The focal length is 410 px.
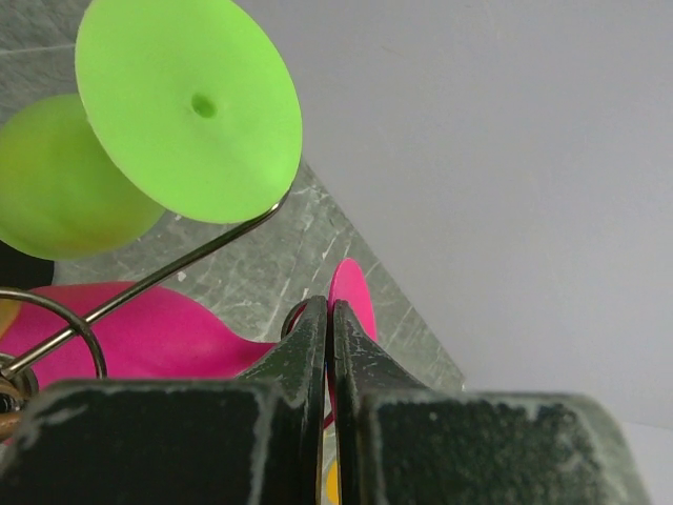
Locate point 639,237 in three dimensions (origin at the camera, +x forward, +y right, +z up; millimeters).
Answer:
(497, 371, 22)

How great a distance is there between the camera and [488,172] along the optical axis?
20.53 inches

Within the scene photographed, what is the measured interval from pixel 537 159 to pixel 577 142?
0.05 metres

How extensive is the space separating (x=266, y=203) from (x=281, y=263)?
470 millimetres

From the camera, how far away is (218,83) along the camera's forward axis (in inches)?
4.97

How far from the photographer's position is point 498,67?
41.4cm

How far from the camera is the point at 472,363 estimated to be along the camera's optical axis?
964mm

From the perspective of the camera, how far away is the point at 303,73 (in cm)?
52.3

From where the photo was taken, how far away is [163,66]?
112 millimetres

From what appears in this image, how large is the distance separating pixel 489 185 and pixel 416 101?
0.486ft

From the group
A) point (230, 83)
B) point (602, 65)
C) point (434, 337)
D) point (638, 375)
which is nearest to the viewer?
point (230, 83)

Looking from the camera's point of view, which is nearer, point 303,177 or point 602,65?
point 602,65

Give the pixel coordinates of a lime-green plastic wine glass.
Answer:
(190, 105)

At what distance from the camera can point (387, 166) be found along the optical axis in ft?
1.94

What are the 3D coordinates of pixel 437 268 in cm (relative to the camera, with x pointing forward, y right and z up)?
(72.9, 18.1, -2.4)

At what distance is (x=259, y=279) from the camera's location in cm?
56.7

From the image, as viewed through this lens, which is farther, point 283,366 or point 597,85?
point 597,85

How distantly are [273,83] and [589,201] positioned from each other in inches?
18.74
